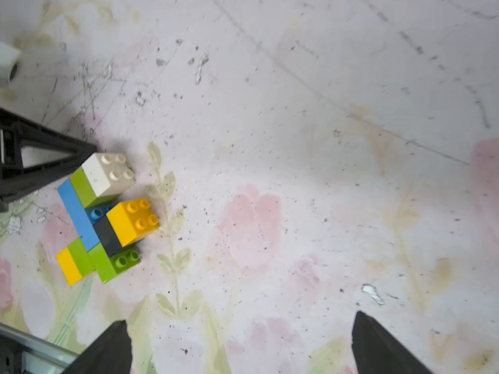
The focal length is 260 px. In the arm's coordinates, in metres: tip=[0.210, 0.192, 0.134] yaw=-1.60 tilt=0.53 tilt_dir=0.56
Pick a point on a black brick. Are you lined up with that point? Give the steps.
Black brick: pixel (109, 236)
Spot straight below the gripper: (289, 248)
Offset right in the image ~ -0.156 m
Offset up in the image ~ 0.003 m
Image right, in the arm's axes = (cos(yaw), sin(yaw)) = (cos(-1.60), sin(-1.60)) = (-0.029, -1.000)
Image up, in the arm's axes = (-sin(yaw), cos(yaw)) = (1.000, -0.029)
Move = offset right * image right + offset up * image up = -0.156 * (-0.029, -1.000) + 0.003 * (1.000, -0.029) = (0.008, 0.156) m
New position = tip + move = (0.210, 0.192) + (0.008, 0.156) = (0.218, 0.348) m
Distance to move = sqrt(0.008**2 + 0.156**2) = 0.156 m
Lined up (within 0.02 m)? 0.156 >= 0.02, so no
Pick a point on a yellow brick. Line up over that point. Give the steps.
Yellow brick: pixel (133, 220)
Spot straight below the gripper: (289, 248)
Offset right in the image ~ -0.132 m
Offset up in the image ~ 0.018 m
Image right, in the arm's axes = (cos(yaw), sin(yaw)) = (cos(-1.60), sin(-1.60)) = (-0.029, -1.000)
Image up, in the arm's axes = (-sin(yaw), cos(yaw)) = (1.000, -0.029)
Move = offset right * image right + offset up * image up = -0.132 * (-0.029, -1.000) + 0.018 * (1.000, -0.029) = (0.022, 0.131) m
New position = tip + move = (0.210, 0.192) + (0.022, 0.131) = (0.232, 0.323) m
Distance to move = sqrt(0.022**2 + 0.131**2) = 0.133 m
Lined up before the move (within 0.02 m)? 0.133 >= 0.02, so no
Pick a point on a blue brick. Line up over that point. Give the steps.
Blue brick: pixel (79, 214)
Spot straight below the gripper: (289, 248)
Offset right in the image ~ -0.190 m
Offset up in the image ~ 0.021 m
Image right, in the arm's axes = (cos(yaw), sin(yaw)) = (cos(-1.60), sin(-1.60)) = (-0.029, -1.000)
Image up, in the arm's axes = (-sin(yaw), cos(yaw)) = (1.000, -0.029)
Move = offset right * image right + offset up * image up = -0.190 * (-0.029, -1.000) + 0.021 * (1.000, -0.029) = (0.027, 0.189) m
New position = tip + move = (0.210, 0.192) + (0.027, 0.189) = (0.237, 0.381) m
Distance to move = sqrt(0.027**2 + 0.189**2) = 0.191 m
Lined up before the move (within 0.02 m)? 0.191 >= 0.02, so no
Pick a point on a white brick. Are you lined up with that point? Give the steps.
White brick: pixel (107, 171)
Spot straight below the gripper: (289, 248)
Offset right in the image ~ -0.161 m
Offset up in the image ~ 0.058 m
Image right, in the arm's axes = (cos(yaw), sin(yaw)) = (cos(-1.60), sin(-1.60)) = (-0.029, -1.000)
Image up, in the arm's axes = (-sin(yaw), cos(yaw)) = (1.000, -0.029)
Move = offset right * image right + offset up * image up = -0.161 * (-0.029, -1.000) + 0.058 * (1.000, -0.029) = (0.063, 0.159) m
New position = tip + move = (0.210, 0.192) + (0.063, 0.159) = (0.273, 0.351) m
Distance to move = sqrt(0.063**2 + 0.159**2) = 0.171 m
Lined up (within 0.02 m)? 0.171 >= 0.02, so no
